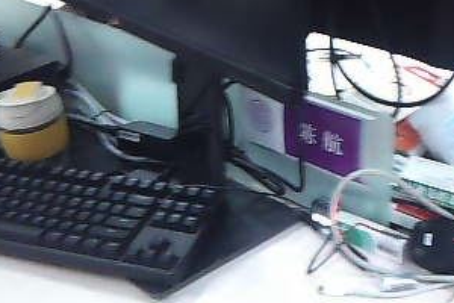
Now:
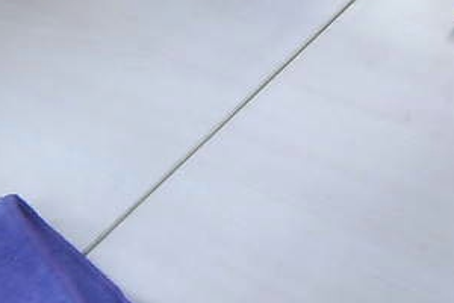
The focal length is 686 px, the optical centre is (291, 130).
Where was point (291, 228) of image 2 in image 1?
out of view
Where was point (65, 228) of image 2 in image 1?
out of view
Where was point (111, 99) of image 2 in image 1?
out of view
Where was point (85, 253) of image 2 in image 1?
out of view
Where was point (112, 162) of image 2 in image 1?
out of view
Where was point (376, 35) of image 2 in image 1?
out of view
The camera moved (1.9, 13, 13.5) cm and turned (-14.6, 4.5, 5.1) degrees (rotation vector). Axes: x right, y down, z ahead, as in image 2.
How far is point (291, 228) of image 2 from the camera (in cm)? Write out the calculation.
In image 1: out of view, so can't triangulate
Estimated depth ~ 37.9 cm
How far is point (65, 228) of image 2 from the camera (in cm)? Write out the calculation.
In image 1: out of view, so can't triangulate
Estimated depth ~ 38.6 cm
